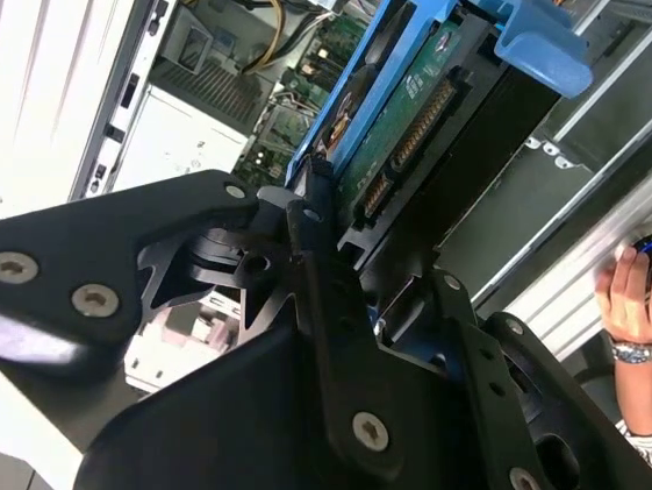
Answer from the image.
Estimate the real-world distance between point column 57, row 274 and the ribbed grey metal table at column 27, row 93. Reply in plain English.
That's roughly 21.1 in.
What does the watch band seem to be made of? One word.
metal
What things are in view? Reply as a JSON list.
["black gripper", "drive with a green circuit board", "blue plastic bracket", "open computer case", "cables", "hand", "wristwatch"]
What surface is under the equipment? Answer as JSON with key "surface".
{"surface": "ribbed light grey metal table"}
